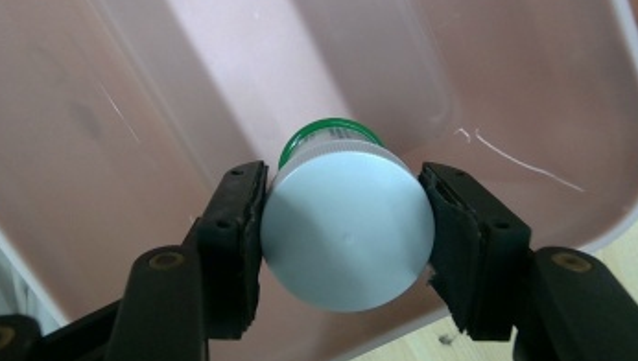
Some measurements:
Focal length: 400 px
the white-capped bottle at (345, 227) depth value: 83 mm
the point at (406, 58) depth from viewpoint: 207 mm
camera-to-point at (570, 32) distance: 99 mm
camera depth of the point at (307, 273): 85 mm
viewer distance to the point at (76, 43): 202 mm
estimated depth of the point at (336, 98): 212 mm
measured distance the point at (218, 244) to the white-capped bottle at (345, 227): 26 mm
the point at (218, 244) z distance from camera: 70 mm
